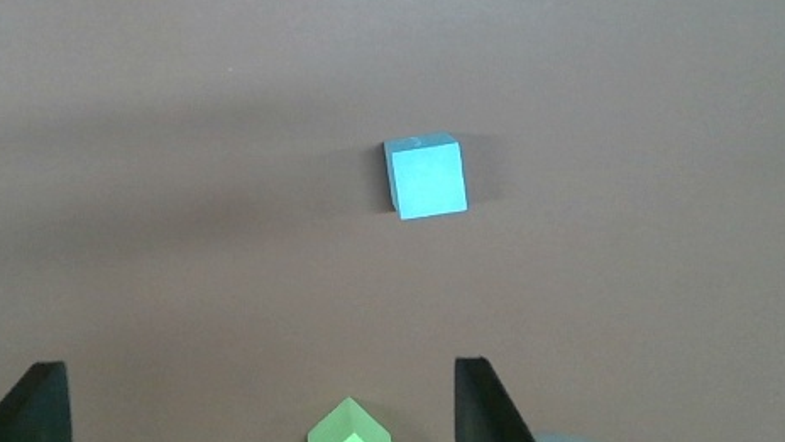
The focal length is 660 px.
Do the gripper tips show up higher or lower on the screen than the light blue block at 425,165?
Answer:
lower
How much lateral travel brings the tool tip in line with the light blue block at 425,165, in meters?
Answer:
right 0.116m
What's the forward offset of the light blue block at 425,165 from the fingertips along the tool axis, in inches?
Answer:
roughly 15.6in
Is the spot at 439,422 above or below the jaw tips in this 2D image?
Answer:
below
